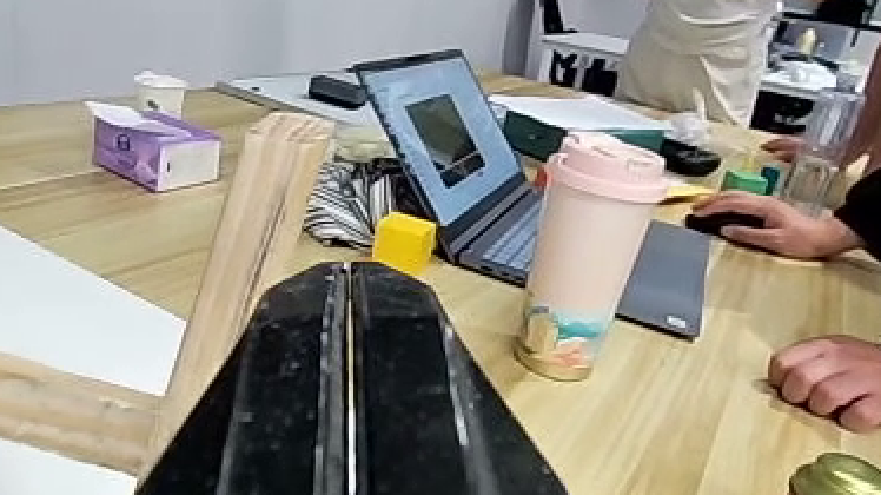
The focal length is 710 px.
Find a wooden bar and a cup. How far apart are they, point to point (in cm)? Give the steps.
Wooden bar: pixel (5, 397), depth ≈ 17.2 cm
Cup: pixel (608, 185), depth ≈ 46.9 cm
Gap in the image plane ≈ 27.0 cm
Depth gap = 46.9 - 17.2 = 29.7 cm
Distance = √(gap in the image plane² + depth gap²) = √(27.0² + 29.7²) = 40.1 cm
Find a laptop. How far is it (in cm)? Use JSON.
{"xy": [493, 203], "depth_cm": 78.9}
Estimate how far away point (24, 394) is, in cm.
17.3
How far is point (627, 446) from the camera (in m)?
0.449
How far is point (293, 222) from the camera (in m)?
0.169
